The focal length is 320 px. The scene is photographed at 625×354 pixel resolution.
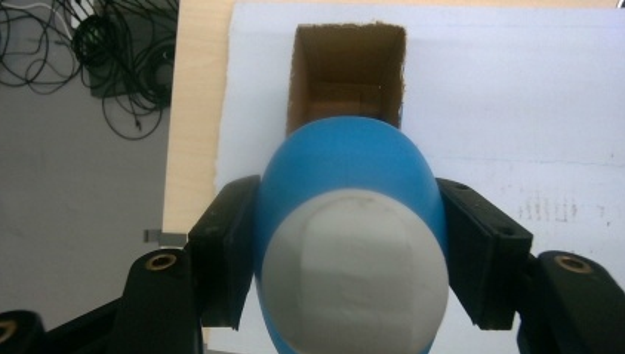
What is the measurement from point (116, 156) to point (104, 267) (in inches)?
16.36

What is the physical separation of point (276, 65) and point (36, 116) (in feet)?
4.343

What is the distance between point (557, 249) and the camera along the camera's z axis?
407 millimetres

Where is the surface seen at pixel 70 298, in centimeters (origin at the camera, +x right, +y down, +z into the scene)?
(-90.4, 45.4, 118.9)

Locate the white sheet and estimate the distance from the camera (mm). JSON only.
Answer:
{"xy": [480, 111], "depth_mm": 418}

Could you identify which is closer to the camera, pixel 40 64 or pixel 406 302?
pixel 406 302

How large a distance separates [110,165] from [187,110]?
3.054 feet

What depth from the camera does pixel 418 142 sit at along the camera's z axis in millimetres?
422

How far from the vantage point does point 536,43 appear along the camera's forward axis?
1.385 ft

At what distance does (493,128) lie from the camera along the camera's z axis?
0.416 m

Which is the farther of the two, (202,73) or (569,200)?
(202,73)

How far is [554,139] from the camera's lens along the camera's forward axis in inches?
16.20

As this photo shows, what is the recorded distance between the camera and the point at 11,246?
1228 millimetres

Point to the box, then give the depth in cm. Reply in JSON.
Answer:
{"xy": [347, 82], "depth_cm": 42.6}

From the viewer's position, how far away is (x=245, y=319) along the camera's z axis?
0.435 m

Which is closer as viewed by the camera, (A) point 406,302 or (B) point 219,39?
(A) point 406,302

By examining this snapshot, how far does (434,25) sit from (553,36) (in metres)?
0.153

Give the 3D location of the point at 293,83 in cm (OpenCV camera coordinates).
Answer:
(-1.6, -8.3, 28.7)

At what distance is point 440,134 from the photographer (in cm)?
42.0
